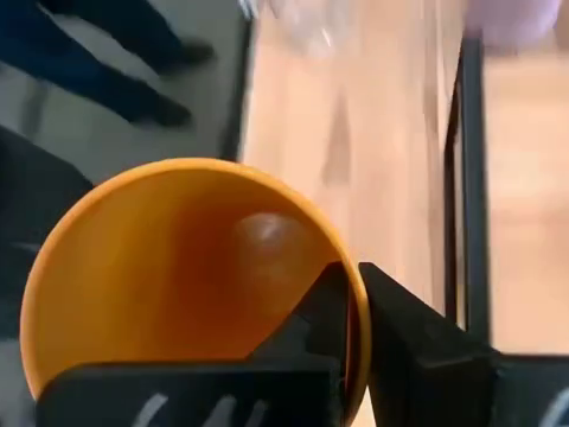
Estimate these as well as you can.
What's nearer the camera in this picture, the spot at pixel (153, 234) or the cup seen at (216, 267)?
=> the spot at pixel (153, 234)
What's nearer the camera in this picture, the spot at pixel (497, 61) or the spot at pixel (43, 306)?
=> the spot at pixel (43, 306)
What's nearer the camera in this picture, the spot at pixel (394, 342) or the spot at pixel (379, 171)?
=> the spot at pixel (394, 342)
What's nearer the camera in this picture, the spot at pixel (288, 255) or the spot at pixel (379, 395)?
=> the spot at pixel (379, 395)
